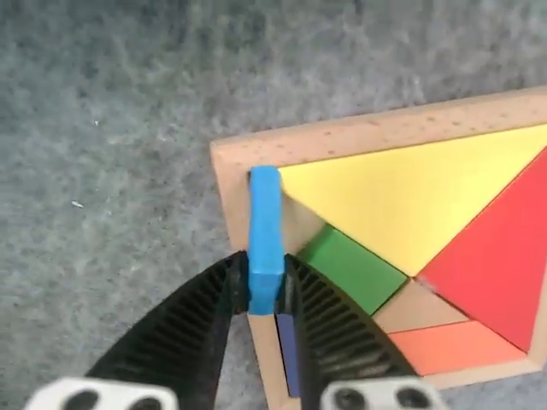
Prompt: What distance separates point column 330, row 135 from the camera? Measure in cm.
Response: 11.6 cm.

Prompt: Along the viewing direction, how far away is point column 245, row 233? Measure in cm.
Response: 12.6 cm.

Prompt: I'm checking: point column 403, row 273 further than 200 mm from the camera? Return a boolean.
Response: False

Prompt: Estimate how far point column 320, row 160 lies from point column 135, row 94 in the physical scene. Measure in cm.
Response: 5.8 cm.

